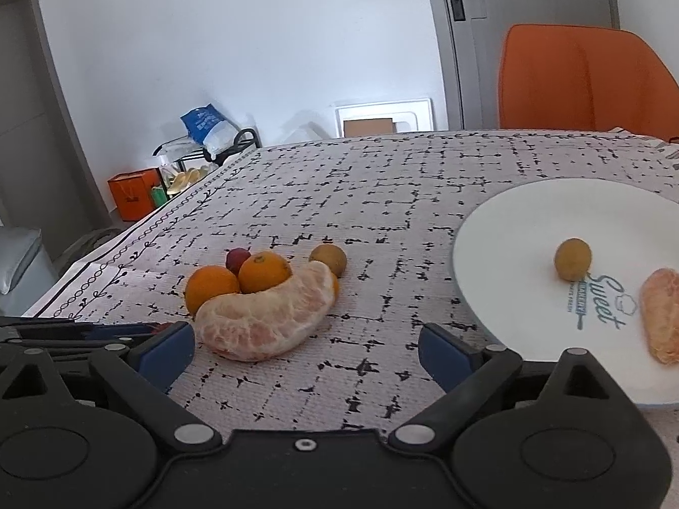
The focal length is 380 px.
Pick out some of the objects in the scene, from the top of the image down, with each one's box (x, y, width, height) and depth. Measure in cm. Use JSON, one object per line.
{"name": "blue plastic bag", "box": [181, 104, 57, 52], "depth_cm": 188.0}
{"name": "brown longan fruit", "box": [554, 238, 38, 44], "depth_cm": 18.8}
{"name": "small orange fruit", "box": [238, 251, 54, 43], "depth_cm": 24.6}
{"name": "peeled pomelo segment", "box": [194, 262, 141, 100], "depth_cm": 21.2}
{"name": "small orange fruit", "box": [184, 266, 56, 50], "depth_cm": 23.6}

